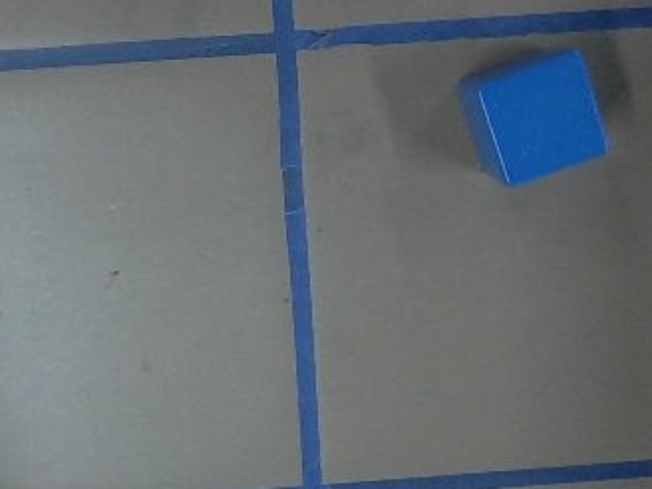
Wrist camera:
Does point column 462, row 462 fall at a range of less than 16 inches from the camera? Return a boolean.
False

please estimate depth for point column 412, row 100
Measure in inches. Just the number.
18.0

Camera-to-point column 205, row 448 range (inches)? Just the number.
19.4

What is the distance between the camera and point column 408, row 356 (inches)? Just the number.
19.1

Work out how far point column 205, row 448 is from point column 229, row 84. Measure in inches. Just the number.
7.6

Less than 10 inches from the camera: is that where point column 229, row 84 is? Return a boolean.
False

